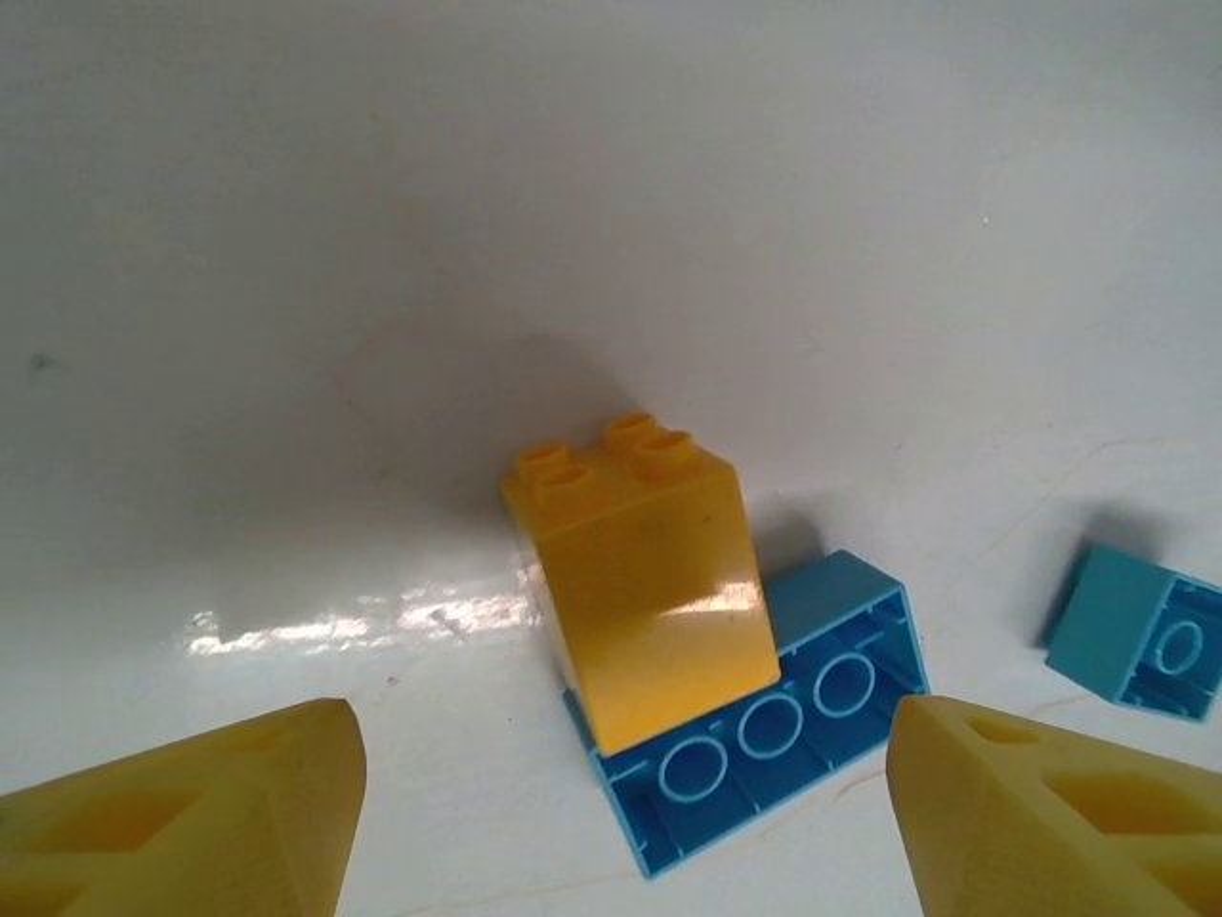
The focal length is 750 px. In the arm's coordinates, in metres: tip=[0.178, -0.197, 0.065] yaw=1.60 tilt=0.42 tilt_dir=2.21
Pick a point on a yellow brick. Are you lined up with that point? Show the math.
Yellow brick: pixel (640, 574)
Where the gripper would land: (583, 673)
Offset right in the picture: about 0.008 m
Offset up in the picture: about 0.014 m
Picture right, in the arm's axes = (cos(yaw), sin(yaw)) = (cos(1.60), sin(1.60)) = (-0.029, 1.000)
Picture up, in the arm's axes = (-sin(yaw), cos(yaw)) = (-1.000, -0.029)
Move = offset right * picture right + offset up * picture up = 0.008 * (-0.029, 1.000) + 0.014 * (-1.000, -0.029) = (-0.014, 0.008) m
Target = tip + move = (0.178, -0.197) + (-0.014, 0.008) = (0.164, -0.189) m
Distance to move = sqrt((-0.014)^2 + 0.008^2) = 0.016 m
Lined up (within 0.02 m)? 0.016 < 0.02, so yes
